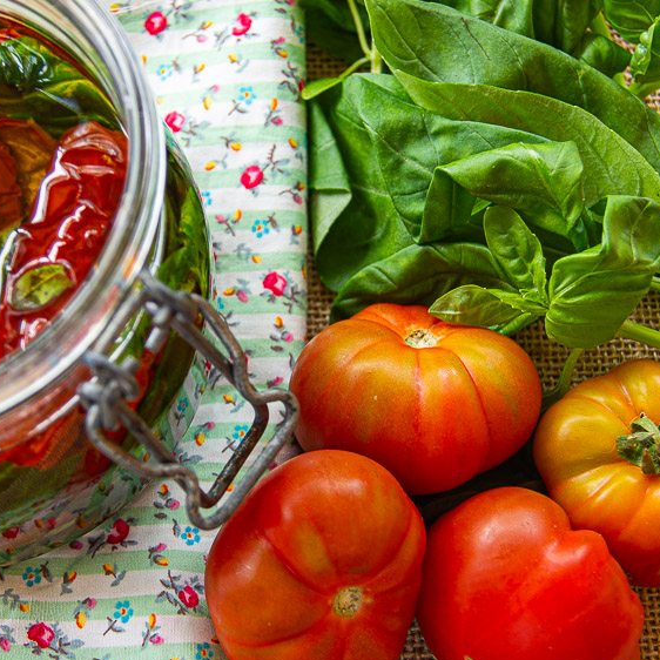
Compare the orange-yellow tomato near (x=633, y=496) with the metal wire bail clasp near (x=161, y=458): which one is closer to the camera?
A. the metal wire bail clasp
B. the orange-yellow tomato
A
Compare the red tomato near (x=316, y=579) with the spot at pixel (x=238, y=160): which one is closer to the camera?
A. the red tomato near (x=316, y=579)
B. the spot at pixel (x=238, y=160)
A
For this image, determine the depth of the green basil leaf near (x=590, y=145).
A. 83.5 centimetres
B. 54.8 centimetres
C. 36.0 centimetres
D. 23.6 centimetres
C
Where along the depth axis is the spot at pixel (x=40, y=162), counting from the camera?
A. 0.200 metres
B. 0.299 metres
B
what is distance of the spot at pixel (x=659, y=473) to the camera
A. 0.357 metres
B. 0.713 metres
A
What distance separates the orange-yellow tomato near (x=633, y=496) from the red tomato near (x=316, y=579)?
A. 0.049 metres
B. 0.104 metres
B
